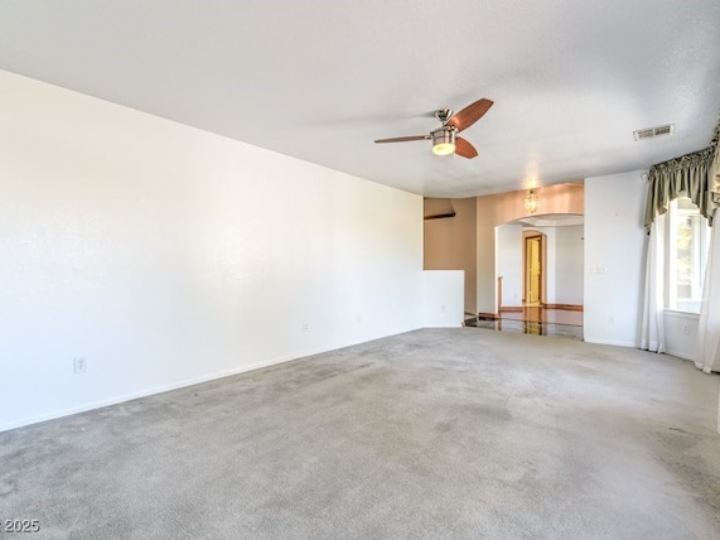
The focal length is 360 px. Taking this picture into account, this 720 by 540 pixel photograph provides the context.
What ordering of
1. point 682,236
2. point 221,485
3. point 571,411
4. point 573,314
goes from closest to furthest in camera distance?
point 221,485, point 571,411, point 682,236, point 573,314

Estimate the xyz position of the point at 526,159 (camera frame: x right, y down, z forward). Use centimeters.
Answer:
(214, -142, 461)

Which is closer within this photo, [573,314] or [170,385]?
[170,385]

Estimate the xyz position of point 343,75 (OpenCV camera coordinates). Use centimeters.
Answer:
(-12, -142, 266)

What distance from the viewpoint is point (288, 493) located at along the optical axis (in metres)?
1.89

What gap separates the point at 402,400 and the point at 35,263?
313 cm

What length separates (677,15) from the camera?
6.46 ft

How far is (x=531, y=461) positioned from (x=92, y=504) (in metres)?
2.38

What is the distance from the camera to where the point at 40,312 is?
2.89 metres

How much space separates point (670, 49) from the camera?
2276 millimetres

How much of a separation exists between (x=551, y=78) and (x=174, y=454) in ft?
12.1

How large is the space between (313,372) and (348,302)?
1643 millimetres

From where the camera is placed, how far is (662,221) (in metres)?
4.88

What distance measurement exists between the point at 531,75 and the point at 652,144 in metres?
2.54

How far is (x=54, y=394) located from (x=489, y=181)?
5841mm

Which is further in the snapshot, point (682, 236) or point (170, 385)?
point (682, 236)

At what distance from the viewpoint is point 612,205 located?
5.43 metres

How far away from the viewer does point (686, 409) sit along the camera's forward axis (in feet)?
9.63

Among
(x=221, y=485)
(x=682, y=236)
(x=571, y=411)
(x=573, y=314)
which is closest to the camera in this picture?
(x=221, y=485)

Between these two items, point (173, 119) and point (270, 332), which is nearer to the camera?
point (173, 119)

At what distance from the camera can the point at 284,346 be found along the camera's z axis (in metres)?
4.62

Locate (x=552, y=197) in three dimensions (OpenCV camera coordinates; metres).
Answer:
(3.75, -1.41, 6.95)

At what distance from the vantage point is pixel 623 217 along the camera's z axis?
17.5ft
